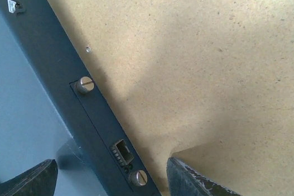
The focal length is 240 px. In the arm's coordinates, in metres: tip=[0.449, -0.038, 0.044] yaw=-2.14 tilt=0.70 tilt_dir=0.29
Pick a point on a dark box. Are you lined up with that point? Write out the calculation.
Dark box: pixel (108, 136)
Spot straight below the gripper: (112, 162)
Error right in the picture ≈ -0.008 m
Error up in the picture ≈ 0.013 m
Picture right, in the arm's axes = (cos(yaw), sin(yaw)) = (cos(-2.14), sin(-2.14)) = (-0.539, -0.842)
Picture up, in the arm's axes = (-sin(yaw), cos(yaw)) = (0.842, -0.539)
Move = error right × picture right + error up × picture up = -0.008 × (-0.539, -0.842) + 0.013 × (0.842, -0.539) = (0.015, 0.000) m
Target = tip + move = (0.449, -0.038) + (0.015, 0.000) = (0.464, -0.038) m
Length of the move = √(0.015² + 0.000²) = 0.015 m
Lined up (within 0.02 m)? 0.015 < 0.02, so yes
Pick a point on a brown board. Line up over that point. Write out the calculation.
Brown board: pixel (231, 69)
Spot straight below the gripper: (112, 162)
Error right in the picture ≈ 0.055 m
Error up in the picture ≈ 0.059 m
Picture right, in the arm's axes = (cos(yaw), sin(yaw)) = (cos(-2.14), sin(-2.14)) = (-0.539, -0.842)
Picture up, in the arm's axes = (-sin(yaw), cos(yaw)) = (0.842, -0.539)
Move = error right × picture right + error up × picture up = 0.055 × (-0.539, -0.842) + 0.059 × (0.842, -0.539) = (0.020, -0.078) m
Target = tip + move = (0.449, -0.038) + (0.020, -0.078) = (0.469, -0.116) m
Length of the move = √(0.020² + (-0.078)²) = 0.081 m
Lined up before the move (within 0.02 m)? 0.081 ≥ 0.02, so no
